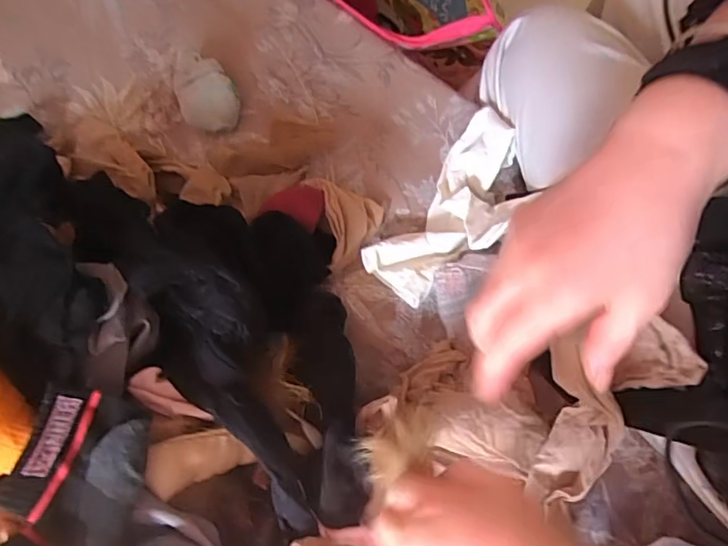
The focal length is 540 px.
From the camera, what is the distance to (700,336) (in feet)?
1.109

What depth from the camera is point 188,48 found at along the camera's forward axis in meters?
0.565

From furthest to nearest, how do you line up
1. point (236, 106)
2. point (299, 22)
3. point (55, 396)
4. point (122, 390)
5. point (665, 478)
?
point (299, 22)
point (236, 106)
point (665, 478)
point (122, 390)
point (55, 396)

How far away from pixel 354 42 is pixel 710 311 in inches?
16.87

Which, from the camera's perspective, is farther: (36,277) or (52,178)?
(52,178)

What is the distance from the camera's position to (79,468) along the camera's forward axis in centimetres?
31.7

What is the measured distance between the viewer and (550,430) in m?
0.403

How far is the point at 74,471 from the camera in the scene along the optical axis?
0.316 meters

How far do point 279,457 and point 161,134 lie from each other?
14.23 inches

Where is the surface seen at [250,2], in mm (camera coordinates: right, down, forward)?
(-125, -299, 597)

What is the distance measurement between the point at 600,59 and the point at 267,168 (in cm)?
30.4

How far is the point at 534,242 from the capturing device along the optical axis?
0.855 ft

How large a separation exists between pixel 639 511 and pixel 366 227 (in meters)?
0.336

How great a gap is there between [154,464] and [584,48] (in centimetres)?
45.7

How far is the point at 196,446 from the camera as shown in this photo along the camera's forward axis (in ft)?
1.165

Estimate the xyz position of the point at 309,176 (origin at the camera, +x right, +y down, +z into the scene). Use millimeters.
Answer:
(-53, -93, 525)

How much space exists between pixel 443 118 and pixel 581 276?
1.136 feet

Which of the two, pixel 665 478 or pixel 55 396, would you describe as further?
pixel 665 478

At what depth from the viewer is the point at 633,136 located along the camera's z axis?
0.816 feet

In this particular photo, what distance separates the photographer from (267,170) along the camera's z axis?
1.686ft

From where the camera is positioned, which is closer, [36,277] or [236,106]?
[36,277]

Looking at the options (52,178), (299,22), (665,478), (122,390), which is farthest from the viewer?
(299,22)

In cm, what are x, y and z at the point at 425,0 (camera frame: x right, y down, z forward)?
(10.7, -47.5, 94.2)
